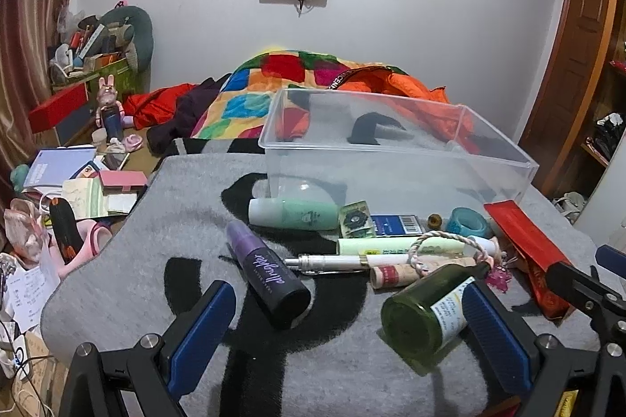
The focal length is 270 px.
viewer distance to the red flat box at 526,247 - 0.196 m
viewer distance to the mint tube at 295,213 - 0.211 m
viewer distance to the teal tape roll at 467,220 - 0.243 m
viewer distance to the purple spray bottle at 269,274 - 0.149 m
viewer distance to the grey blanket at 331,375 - 0.127 m
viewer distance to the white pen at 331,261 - 0.184 m
